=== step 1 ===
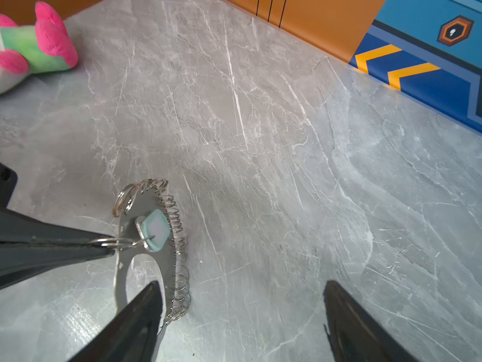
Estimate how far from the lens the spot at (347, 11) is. 43.3 cm
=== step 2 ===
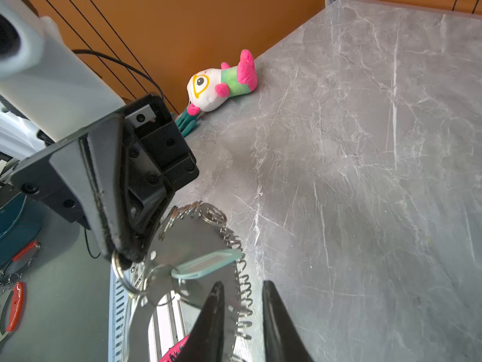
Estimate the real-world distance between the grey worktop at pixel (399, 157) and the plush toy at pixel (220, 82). 40.1 cm
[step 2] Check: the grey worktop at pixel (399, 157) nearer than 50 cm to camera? yes
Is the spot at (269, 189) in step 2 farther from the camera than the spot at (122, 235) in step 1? yes
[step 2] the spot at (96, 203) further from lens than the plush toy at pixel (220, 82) no
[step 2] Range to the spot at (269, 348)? 7.2 cm
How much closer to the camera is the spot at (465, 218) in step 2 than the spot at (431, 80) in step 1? 19.7 cm
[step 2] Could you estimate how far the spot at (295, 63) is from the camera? 52.0 cm
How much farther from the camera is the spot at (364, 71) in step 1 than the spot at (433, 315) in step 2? 28.7 cm
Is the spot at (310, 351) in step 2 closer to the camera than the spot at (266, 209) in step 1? yes
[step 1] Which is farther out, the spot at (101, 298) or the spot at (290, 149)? the spot at (290, 149)
